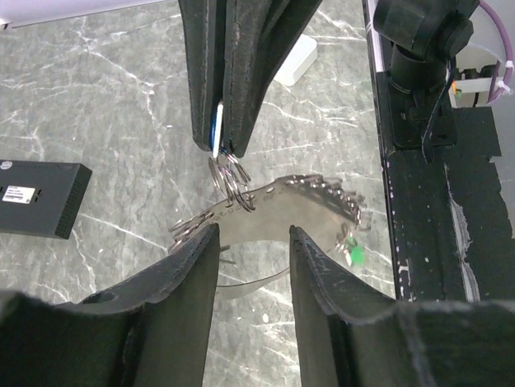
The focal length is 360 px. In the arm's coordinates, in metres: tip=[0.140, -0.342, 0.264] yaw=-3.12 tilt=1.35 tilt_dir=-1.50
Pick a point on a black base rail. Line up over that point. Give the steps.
Black base rail: pixel (414, 197)
Going straight down, the gripper lands at: (311, 312)
Error right in the picture ≈ 0.120 m
Error up in the picture ≈ 0.117 m
Picture right, in the arm's axes = (cos(yaw), sin(yaw)) = (cos(-3.12), sin(-3.12)) = (-1.000, -0.022)
Picture up, in the arm's axes = (-sin(yaw), cos(yaw)) = (0.022, -1.000)
Move = error right × picture right + error up × picture up = 0.120 × (-1.000, -0.022) + 0.117 × (0.022, -1.000) = (-0.117, -0.120) m
Goal = tip + move = (0.140, -0.342) + (-0.117, -0.120) = (0.023, -0.462) m
Length of the move = √((-0.117)² + (-0.120)²) = 0.168 m
Already lined up (within 0.02 m)? 0.168 ≥ 0.02, so no
